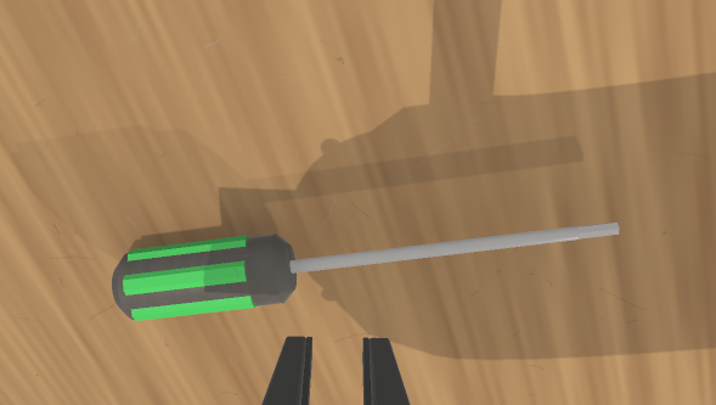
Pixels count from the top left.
[INFO] sensor-to-screwdriver at [269, 269] distance: 6.9 in
[INFO] sensor-to-surface at [317, 198] distance: 7.3 in
[INFO] sensor-to-surface at [161, 138] distance: 6.9 in
[INFO] sensor-to-surface at [156, 376] distance: 8.6 in
[INFO] sensor-to-surface at [381, 27] distance: 6.3 in
